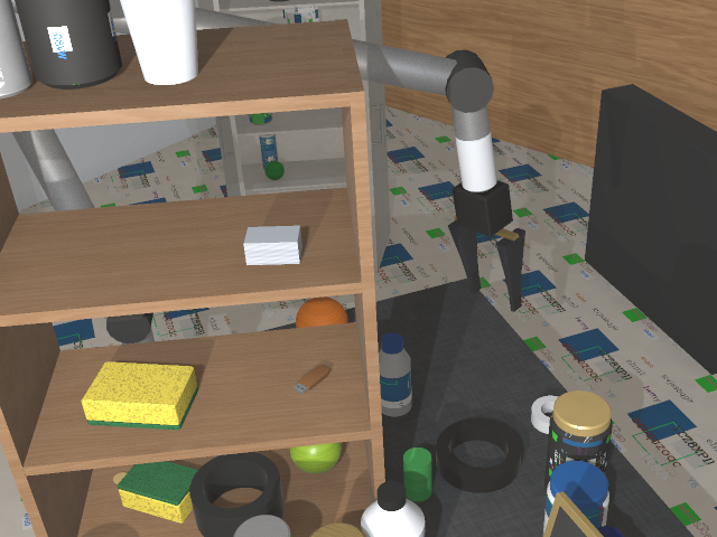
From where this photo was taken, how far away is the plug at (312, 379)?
980 millimeters

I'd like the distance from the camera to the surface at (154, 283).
835 millimeters

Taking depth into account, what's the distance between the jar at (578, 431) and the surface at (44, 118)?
649 millimeters

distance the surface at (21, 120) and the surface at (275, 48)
232 millimeters

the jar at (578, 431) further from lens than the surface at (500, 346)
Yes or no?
no

